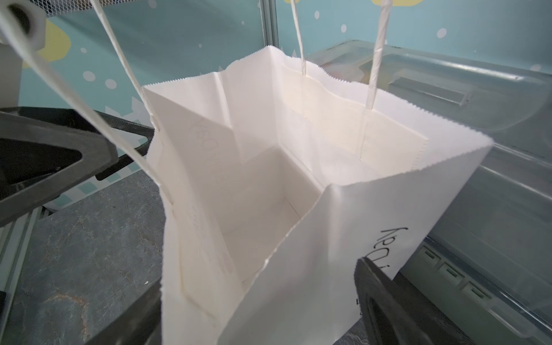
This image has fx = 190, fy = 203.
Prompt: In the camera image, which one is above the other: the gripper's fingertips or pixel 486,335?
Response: The gripper's fingertips appear above pixel 486,335 in the camera image.

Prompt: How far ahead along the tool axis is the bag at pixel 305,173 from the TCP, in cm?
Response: About 14.6 cm along the axis.

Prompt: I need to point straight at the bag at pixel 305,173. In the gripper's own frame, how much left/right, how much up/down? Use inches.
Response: You'd move 1.6 in to the right and 0.9 in down.

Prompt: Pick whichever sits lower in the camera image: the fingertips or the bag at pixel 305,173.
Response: The fingertips are lower in the camera image.

